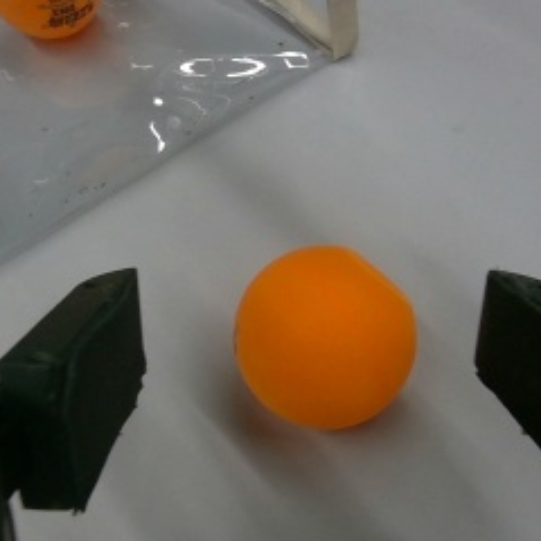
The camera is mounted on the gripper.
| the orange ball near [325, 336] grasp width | 3.8 centimeters |
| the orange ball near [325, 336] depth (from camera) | 9.4 centimeters |
